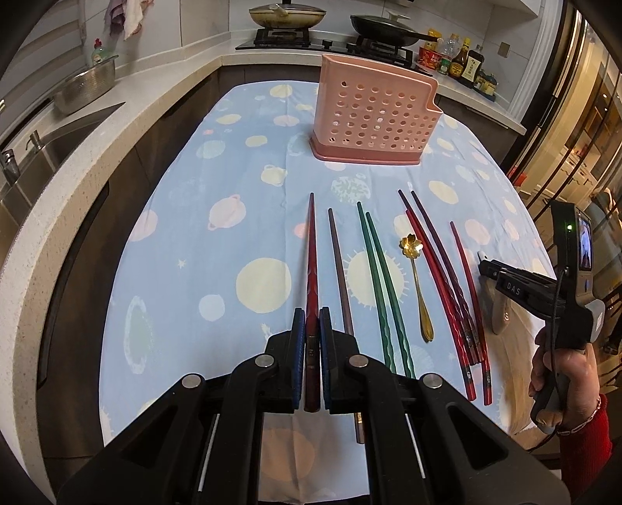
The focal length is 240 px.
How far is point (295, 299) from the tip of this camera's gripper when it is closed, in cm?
7.9

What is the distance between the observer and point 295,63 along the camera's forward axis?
59.1 centimetres

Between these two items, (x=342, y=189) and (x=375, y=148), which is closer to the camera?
(x=342, y=189)

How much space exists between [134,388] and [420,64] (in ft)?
4.89

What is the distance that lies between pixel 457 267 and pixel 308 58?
2.429 ft

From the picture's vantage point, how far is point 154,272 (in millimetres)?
203

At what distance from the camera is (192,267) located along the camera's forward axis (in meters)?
0.21

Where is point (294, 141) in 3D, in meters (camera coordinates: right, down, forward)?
(-0.026, -0.170, 0.341)

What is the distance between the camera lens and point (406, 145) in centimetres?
31.9

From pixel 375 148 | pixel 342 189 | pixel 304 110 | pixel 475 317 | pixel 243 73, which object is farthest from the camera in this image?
pixel 243 73

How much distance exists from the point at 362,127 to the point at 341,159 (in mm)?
59

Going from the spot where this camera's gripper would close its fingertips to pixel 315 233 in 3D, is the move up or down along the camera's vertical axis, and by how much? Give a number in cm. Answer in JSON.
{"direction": "up", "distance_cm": 5.4}

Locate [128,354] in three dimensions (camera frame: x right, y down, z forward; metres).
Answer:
(-0.166, 0.093, 0.155)

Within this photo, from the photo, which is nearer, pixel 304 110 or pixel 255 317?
pixel 255 317

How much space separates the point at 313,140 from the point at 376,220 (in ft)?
0.53

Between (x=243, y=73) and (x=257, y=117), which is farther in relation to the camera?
(x=243, y=73)

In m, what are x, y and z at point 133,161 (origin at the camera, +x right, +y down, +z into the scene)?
(-0.312, -0.159, 0.310)

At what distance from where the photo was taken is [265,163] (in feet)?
1.00

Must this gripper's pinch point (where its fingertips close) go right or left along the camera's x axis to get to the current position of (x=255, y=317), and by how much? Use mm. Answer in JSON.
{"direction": "left", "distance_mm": 48}

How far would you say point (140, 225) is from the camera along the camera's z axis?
0.23 meters

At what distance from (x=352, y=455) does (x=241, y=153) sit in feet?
1.23

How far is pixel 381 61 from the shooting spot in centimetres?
65.0

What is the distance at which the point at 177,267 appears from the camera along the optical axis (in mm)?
210

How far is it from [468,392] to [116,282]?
378 mm

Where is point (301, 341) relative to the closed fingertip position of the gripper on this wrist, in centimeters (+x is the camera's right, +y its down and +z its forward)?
(-0.4, 0.3, -3.3)

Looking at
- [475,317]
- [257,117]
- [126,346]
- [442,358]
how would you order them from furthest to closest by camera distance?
[257,117], [475,317], [442,358], [126,346]

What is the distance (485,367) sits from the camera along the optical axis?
0.18 meters
